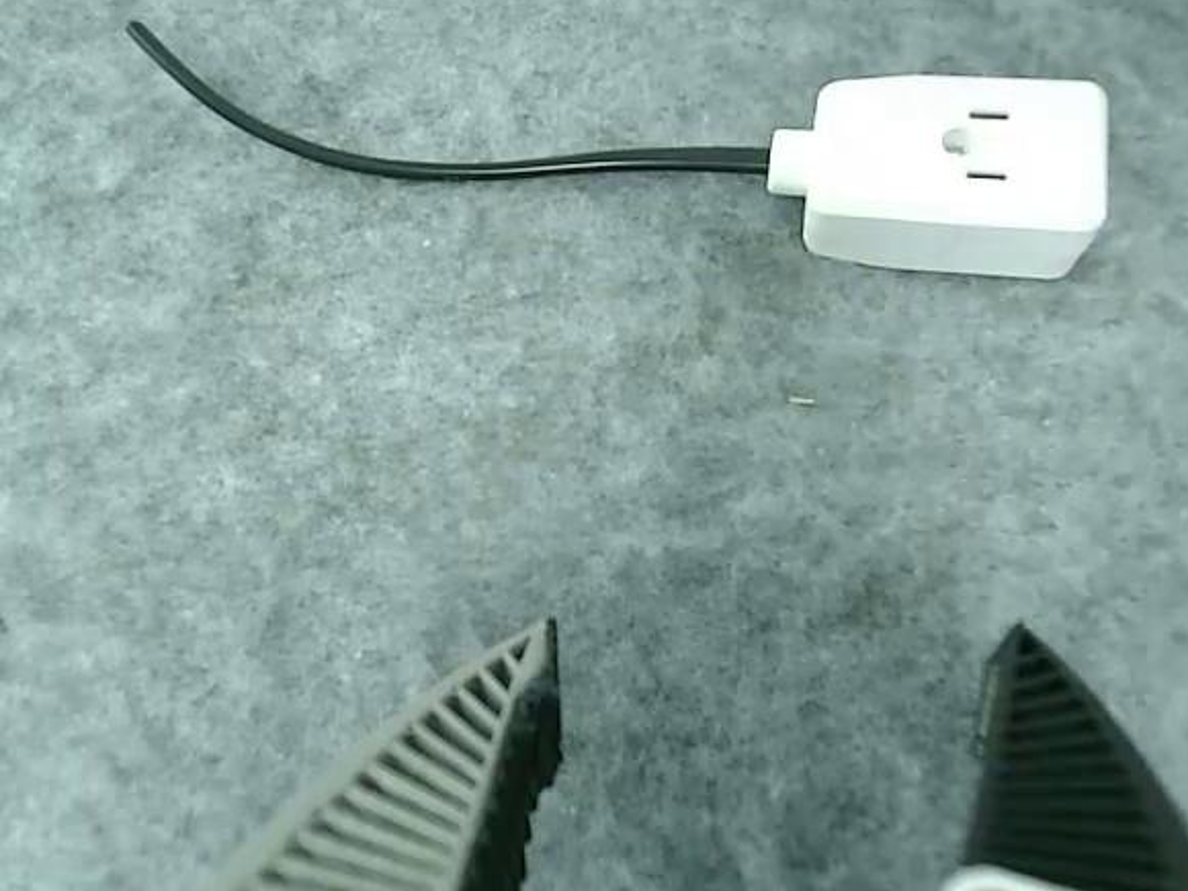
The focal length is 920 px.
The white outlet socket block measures 0.033 m across.
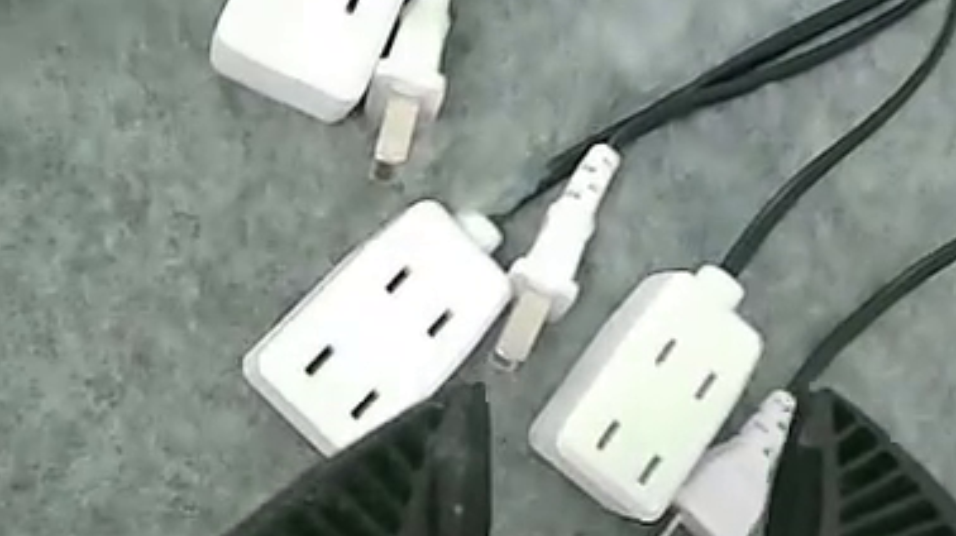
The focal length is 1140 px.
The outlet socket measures 0.032 m across.
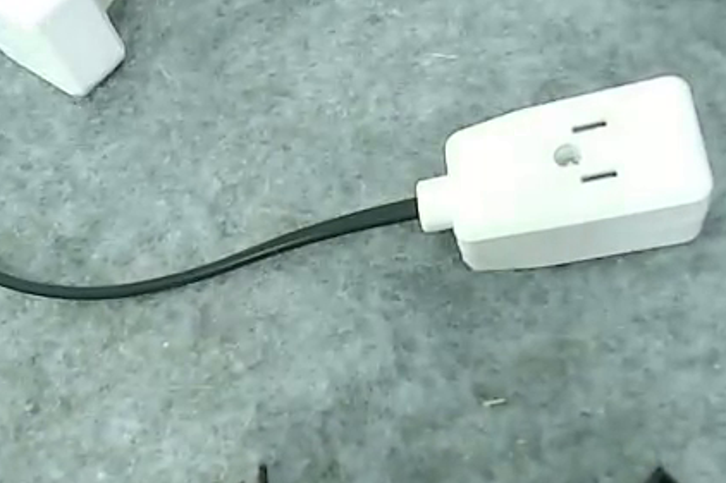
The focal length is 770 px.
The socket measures 0.033 m across.
